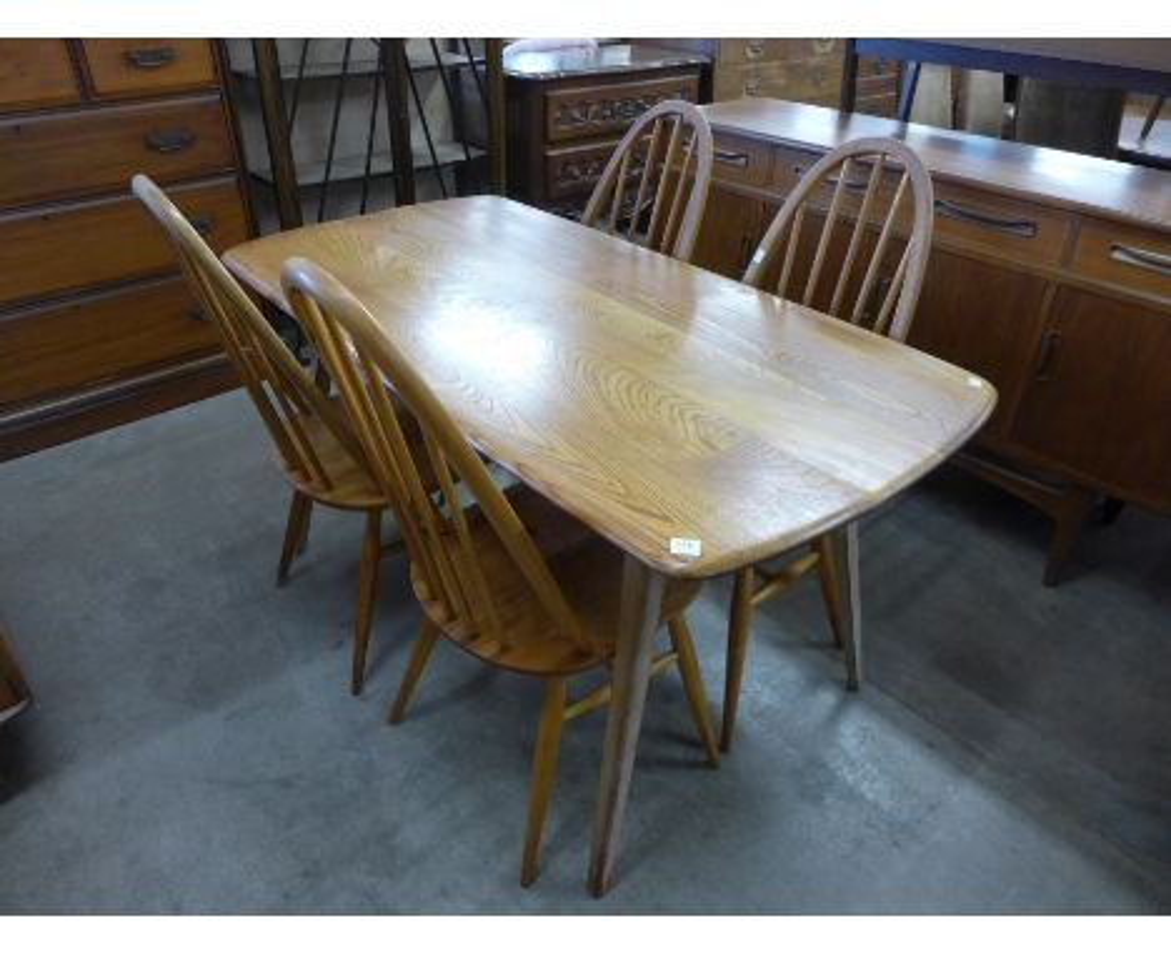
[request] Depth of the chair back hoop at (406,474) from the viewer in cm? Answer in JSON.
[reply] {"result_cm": 166}
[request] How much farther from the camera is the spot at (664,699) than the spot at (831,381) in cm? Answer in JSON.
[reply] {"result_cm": 49}
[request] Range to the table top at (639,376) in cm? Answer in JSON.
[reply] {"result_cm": 182}
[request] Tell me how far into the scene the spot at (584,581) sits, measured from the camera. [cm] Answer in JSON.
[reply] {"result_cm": 190}
